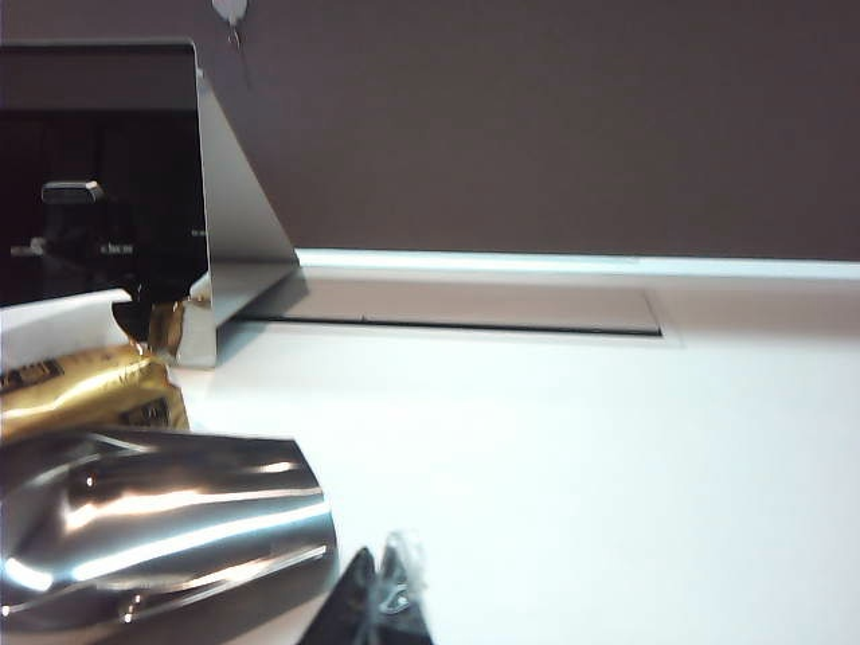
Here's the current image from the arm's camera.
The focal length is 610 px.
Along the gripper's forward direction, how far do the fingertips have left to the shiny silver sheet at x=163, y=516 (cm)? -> ~12.7cm.
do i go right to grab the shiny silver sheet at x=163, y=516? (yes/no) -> No.
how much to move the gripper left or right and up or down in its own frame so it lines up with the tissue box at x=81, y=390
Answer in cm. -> Left 18.6cm, down 12.2cm.
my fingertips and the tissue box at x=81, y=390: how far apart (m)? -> ~0.296m.
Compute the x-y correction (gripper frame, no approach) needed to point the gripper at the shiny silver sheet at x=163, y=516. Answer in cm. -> Left 11.8cm, down 14.0cm.
